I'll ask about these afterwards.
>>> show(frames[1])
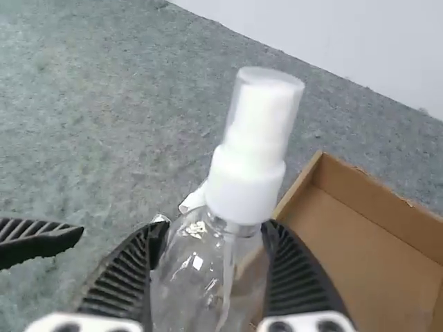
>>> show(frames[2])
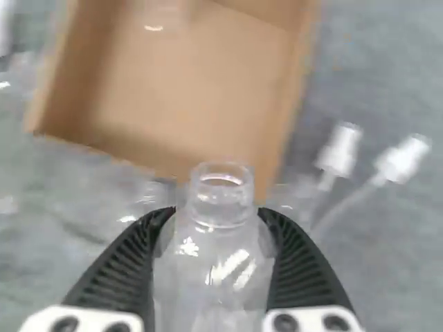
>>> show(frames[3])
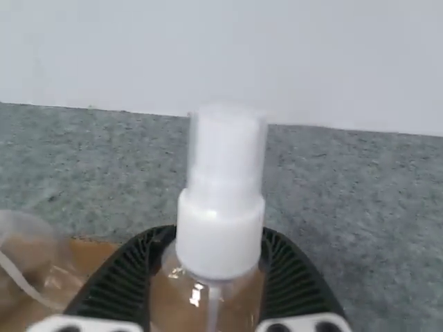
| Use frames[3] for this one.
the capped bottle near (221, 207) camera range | 0.104 m. |
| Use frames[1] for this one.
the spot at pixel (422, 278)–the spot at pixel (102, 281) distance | 0.352 m. |
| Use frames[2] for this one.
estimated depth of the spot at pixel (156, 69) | 0.280 m. |
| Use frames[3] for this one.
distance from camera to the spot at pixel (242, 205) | 0.106 m. |
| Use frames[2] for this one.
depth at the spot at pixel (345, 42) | 0.300 m. |
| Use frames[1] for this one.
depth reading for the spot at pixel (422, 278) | 0.331 m. |
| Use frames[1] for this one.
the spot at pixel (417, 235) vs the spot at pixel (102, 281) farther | The spot at pixel (417, 235). |
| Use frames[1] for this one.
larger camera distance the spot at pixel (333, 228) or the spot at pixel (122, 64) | The spot at pixel (122, 64). |
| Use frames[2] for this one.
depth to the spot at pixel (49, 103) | 0.228 m. |
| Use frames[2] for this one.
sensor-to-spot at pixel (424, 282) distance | 0.263 m. |
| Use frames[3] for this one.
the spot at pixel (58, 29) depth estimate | 0.355 m. |
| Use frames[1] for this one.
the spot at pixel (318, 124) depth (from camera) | 0.462 m. |
